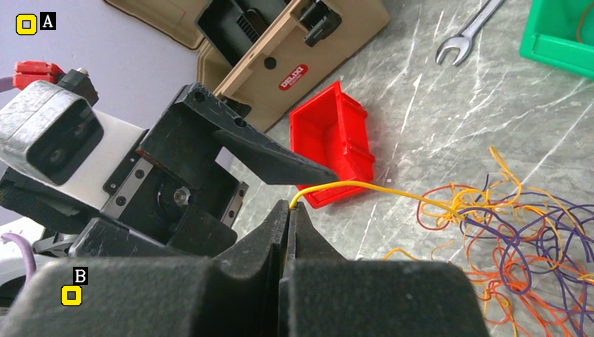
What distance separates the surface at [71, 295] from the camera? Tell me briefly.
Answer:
Looks like 1.2 inches.
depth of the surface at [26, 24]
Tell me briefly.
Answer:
23.2 inches.
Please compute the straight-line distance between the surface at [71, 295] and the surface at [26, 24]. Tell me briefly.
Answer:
About 32.1 inches apart.
